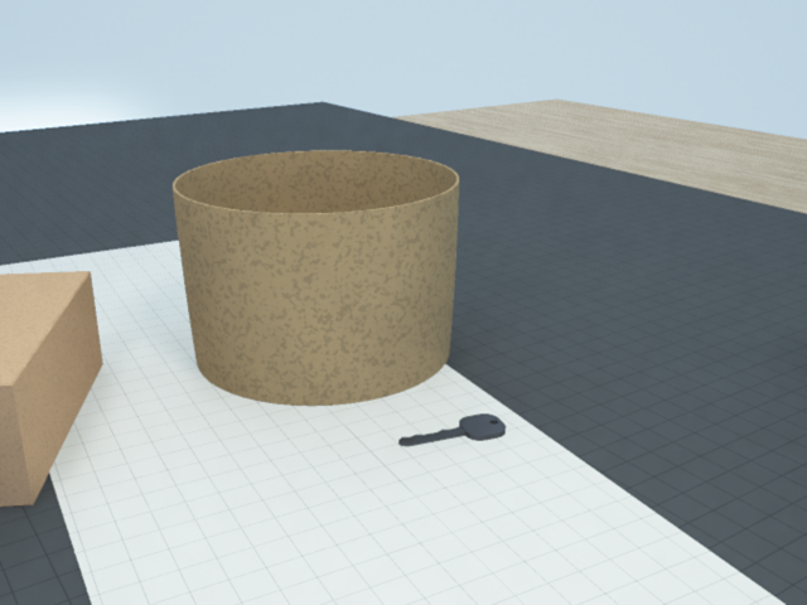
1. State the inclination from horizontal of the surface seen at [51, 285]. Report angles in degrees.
0
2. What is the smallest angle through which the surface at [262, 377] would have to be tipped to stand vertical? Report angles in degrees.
3
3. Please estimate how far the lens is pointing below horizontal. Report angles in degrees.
21
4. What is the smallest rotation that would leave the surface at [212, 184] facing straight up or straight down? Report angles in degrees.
89
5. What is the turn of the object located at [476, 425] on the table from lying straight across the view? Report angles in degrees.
21
